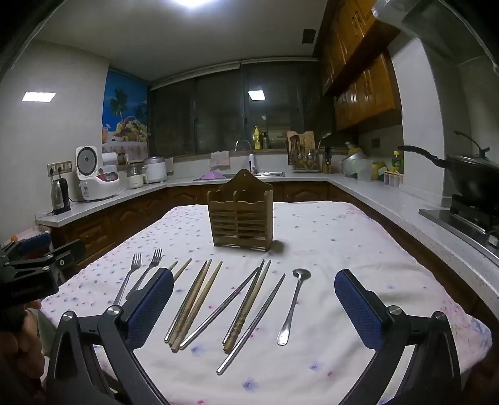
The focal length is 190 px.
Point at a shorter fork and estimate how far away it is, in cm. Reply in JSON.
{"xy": [137, 258], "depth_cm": 40.4}
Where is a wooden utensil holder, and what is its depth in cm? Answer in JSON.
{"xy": [241, 206], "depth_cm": 42.6}
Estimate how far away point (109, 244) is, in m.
0.977
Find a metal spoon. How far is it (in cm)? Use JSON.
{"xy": [302, 273], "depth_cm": 33.2}
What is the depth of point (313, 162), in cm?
175.5
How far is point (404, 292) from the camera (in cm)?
22.9
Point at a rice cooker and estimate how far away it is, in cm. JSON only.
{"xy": [155, 168], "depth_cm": 176.1}
